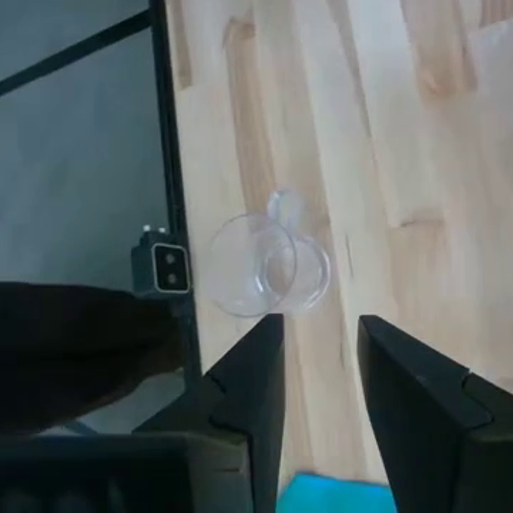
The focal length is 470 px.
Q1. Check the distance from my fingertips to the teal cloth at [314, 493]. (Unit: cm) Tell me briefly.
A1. About 31.0 cm.

